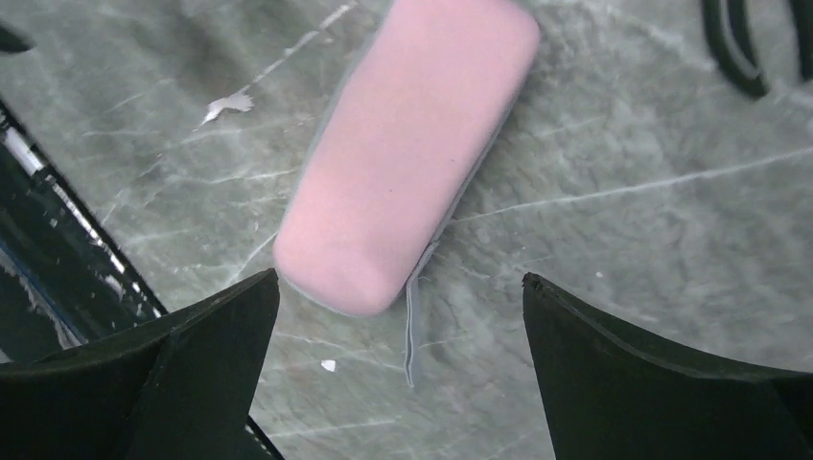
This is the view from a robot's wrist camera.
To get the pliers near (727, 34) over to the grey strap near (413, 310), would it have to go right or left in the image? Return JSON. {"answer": "left"}
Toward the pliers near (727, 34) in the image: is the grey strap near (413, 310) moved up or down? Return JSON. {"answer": "up"}
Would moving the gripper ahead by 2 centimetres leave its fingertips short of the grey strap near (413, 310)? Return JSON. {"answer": true}
